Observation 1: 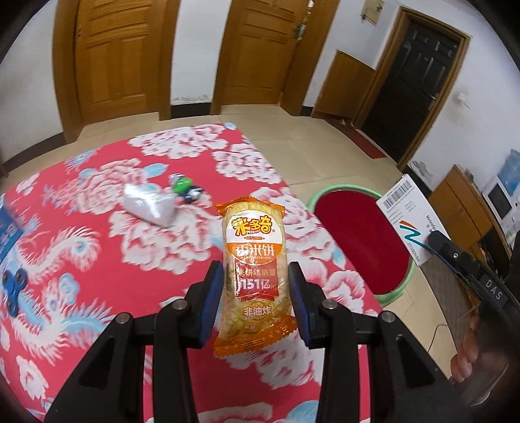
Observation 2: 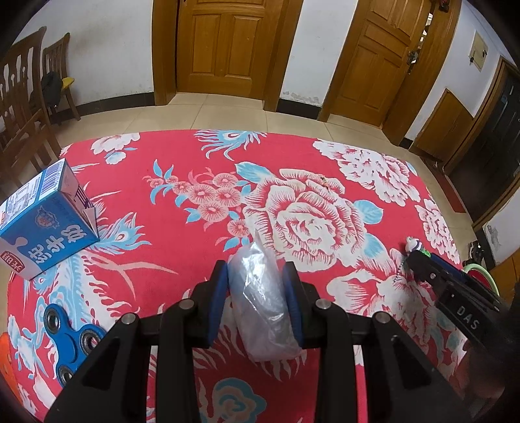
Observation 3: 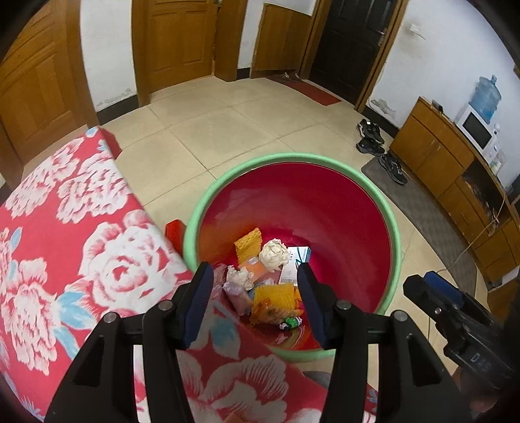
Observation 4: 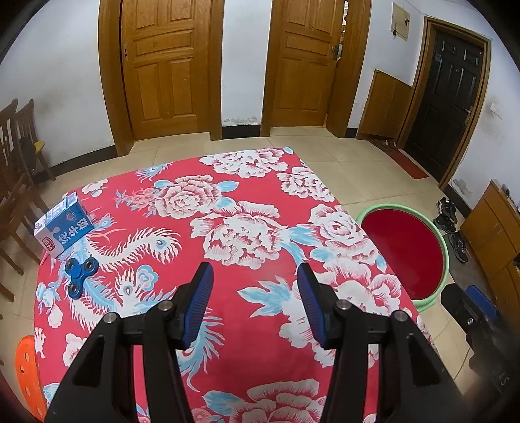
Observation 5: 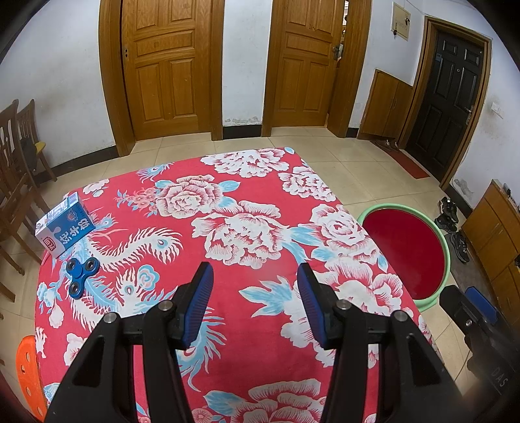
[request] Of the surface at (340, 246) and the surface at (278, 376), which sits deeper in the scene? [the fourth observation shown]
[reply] the surface at (340, 246)
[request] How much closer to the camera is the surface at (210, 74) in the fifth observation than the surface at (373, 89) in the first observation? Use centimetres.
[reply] 58.7 cm
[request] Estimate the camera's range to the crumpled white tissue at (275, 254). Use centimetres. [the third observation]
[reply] 40.1 cm
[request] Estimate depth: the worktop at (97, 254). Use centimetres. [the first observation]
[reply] 16.8 cm
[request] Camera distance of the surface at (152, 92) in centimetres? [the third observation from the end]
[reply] 138.0 cm
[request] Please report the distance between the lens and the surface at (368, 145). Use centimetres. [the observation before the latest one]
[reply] 195.3 cm
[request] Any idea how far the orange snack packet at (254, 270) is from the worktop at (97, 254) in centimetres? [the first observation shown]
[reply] 18.6 cm
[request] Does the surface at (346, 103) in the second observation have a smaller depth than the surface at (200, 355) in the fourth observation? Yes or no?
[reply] no
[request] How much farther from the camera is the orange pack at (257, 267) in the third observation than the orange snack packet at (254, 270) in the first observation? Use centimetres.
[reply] 26.3 cm
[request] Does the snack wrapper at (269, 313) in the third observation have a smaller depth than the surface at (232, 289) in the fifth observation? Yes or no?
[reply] no
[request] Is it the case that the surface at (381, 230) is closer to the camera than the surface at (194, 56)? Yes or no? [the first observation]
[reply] yes
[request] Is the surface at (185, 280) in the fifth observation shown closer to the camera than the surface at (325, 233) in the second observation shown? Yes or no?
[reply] no
